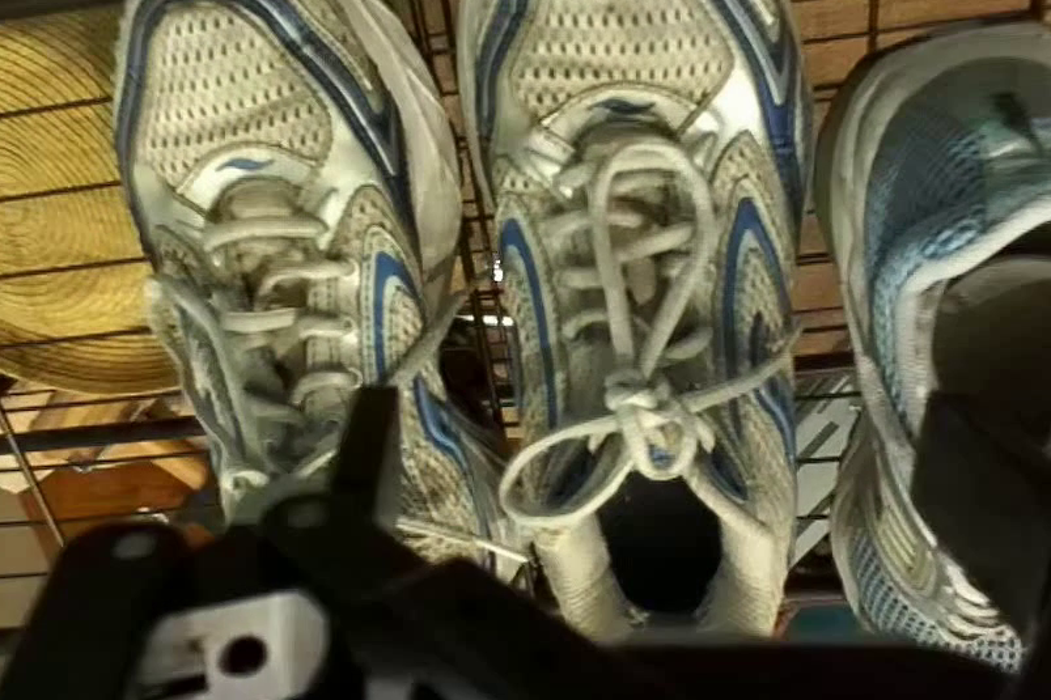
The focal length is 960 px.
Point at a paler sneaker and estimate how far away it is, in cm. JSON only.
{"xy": [631, 63], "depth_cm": 25.7}
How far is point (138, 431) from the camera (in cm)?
61.5
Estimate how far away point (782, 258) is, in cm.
28.7
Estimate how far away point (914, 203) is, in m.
0.248
